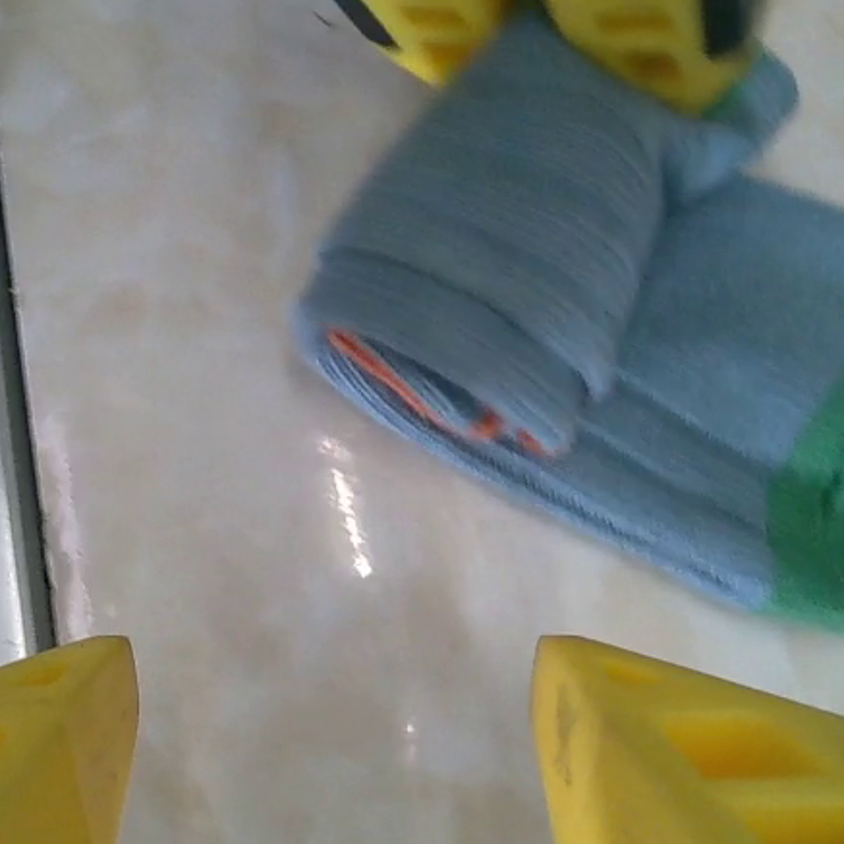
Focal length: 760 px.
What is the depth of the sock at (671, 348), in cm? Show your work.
True size ≈ 8.7 cm
Opposite edges: (585, 528), (795, 95)
Size in the image = √((795 − 585)² + (528 − 95)²) = 481 px
Depth = focal length × true size / size in the image = 760 × 8.7 / 481 = 13.7 cm
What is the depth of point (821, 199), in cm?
15.9
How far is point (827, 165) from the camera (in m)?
0.161
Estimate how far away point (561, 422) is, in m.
0.117
